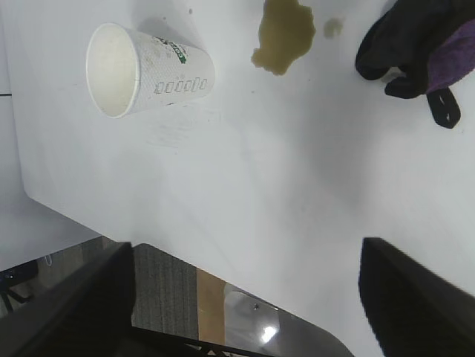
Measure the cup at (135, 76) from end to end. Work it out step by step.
True size ~ 12.1 cm
Edges: (86, 62), (200, 96)
Size in pixels = sqrt((200 - 86)**2 + (96 - 62)**2) = 119 px
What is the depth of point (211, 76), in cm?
42.6
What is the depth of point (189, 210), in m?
0.49
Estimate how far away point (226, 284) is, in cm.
48.5
